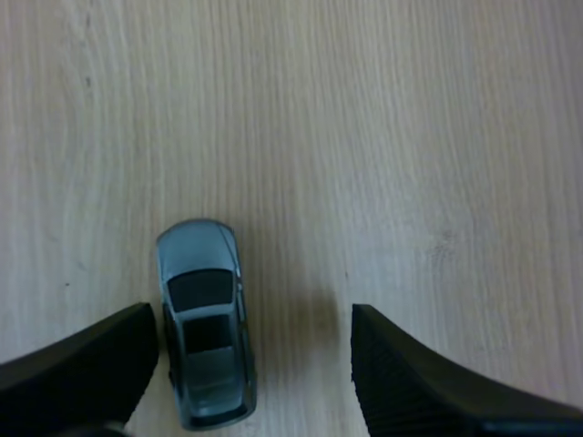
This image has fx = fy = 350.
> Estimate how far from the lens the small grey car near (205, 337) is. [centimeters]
10.6 cm or so.
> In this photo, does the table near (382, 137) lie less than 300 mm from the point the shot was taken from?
yes
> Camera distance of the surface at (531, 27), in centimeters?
Approximately 15.9 cm.
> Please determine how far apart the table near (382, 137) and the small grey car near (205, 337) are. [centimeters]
Roughly 10.0 cm in a straight line.
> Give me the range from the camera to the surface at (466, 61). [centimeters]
15.3 cm or so.
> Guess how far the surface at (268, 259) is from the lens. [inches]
Around 5.2 in.
